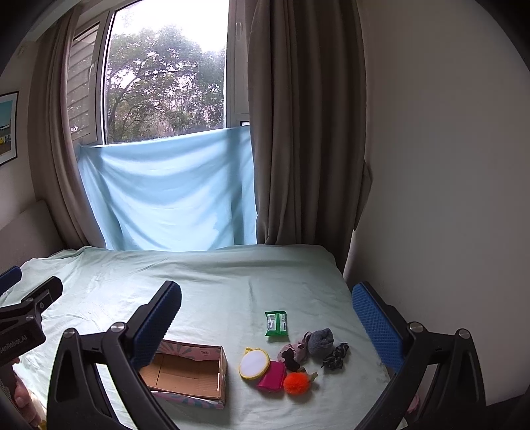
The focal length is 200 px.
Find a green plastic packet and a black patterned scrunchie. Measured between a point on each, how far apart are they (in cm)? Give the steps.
Green plastic packet: at (275, 323), depth ≈ 63.5 cm
Black patterned scrunchie: at (336, 355), depth ≈ 49.4 cm
Difference in the image plane ≈ 18.7 cm
Depth difference = 63.5 - 49.4 = 14.1 cm
Straight-line distance = √(difference in the image plane² + depth difference²) = √(18.7² + 14.1²) = 23.4 cm
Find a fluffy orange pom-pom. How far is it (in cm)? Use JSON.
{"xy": [296, 383], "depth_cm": 41.8}
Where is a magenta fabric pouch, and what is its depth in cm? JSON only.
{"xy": [272, 380], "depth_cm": 44.1}
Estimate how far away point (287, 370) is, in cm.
48.6
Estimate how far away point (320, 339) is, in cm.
51.8
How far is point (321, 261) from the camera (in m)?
0.924
